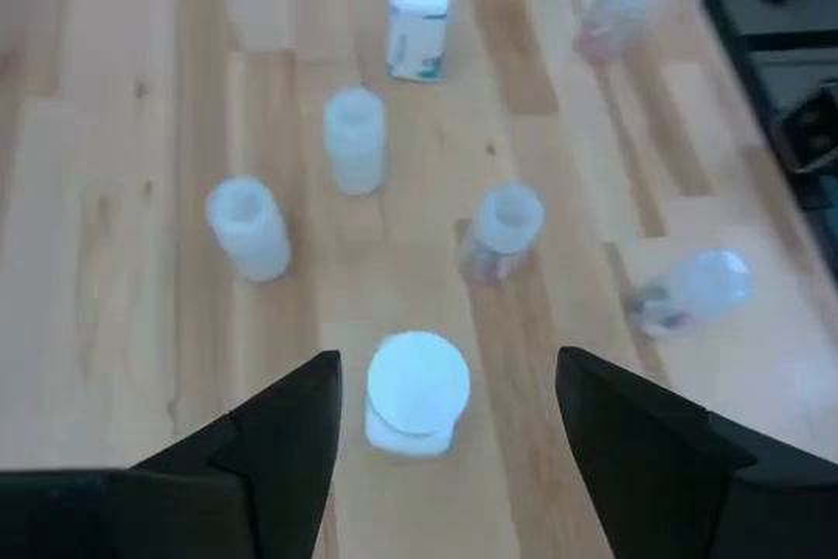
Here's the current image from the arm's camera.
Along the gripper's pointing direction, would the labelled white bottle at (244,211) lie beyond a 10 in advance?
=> no
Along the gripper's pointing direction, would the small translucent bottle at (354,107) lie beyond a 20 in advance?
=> no
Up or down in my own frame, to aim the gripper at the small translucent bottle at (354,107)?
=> up
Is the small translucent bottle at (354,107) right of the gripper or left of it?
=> left
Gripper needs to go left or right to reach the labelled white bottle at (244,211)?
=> left
